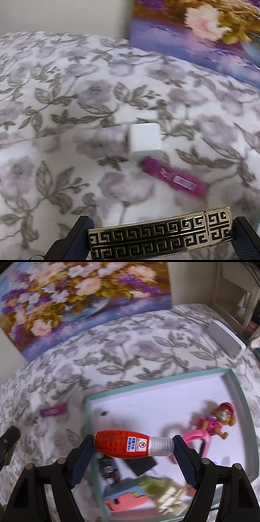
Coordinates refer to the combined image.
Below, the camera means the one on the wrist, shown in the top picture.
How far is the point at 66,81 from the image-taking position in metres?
0.375

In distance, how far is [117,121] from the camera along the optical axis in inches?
12.12

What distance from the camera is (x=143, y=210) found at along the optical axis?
0.226 metres

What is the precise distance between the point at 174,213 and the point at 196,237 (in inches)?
5.25

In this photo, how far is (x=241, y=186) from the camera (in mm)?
236

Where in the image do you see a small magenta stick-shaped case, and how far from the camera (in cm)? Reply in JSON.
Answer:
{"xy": [175, 178], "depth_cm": 23.7}

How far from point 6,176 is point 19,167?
26mm

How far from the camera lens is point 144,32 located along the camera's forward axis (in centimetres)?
41.0

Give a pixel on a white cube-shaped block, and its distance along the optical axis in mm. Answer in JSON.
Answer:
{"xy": [144, 139], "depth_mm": 257}

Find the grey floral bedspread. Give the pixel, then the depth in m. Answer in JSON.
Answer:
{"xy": [27, 169], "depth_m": 0.263}

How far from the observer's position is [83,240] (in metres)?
0.094

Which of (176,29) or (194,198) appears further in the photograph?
(176,29)

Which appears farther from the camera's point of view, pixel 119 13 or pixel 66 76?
pixel 119 13

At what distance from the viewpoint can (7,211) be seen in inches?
8.88

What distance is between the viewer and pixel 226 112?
315 millimetres

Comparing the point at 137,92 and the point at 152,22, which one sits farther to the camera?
the point at 152,22

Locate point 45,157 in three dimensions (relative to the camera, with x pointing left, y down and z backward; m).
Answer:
(0.121, 0.034, -0.274)

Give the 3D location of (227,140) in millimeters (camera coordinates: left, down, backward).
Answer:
(-140, 12, -274)

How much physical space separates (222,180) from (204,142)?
0.062 meters

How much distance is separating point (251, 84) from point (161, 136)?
0.240m
